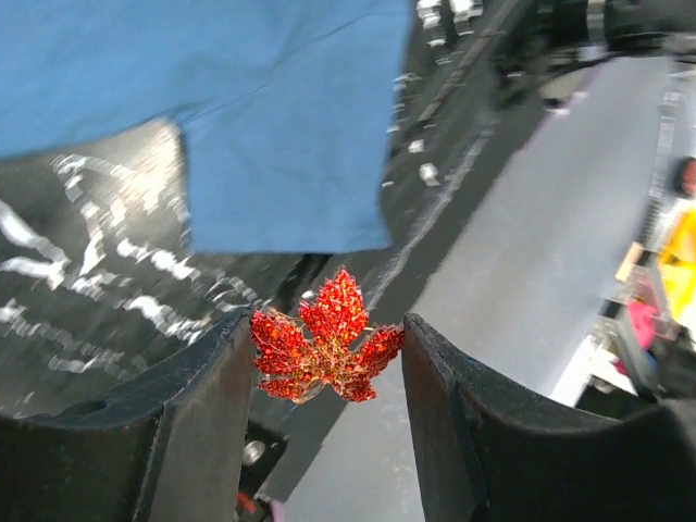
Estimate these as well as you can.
Prompt: Which one is closer to the lens, the spot at pixel 182,269 or the maple-leaf brooch at pixel 325,343, in this image?
Response: the maple-leaf brooch at pixel 325,343

Prompt: How far off is the spot at pixel 182,269 from the spot at pixel 321,364? Round it.
Response: 23 cm

Prompt: How much more distant than the spot at pixel 342,308 is the spot at pixel 522,153? Round it.
Response: 40 cm

Prompt: the depth at the spot at pixel 321,364? Round it.
Response: 13 cm

Prompt: what is distance of the spot at pixel 32,138 to the camera
Round it.
Response: 25 cm

Prompt: how far is it the spot at pixel 32,138 to the maple-leaf brooch at pixel 325,343
Round it.
Response: 23 cm

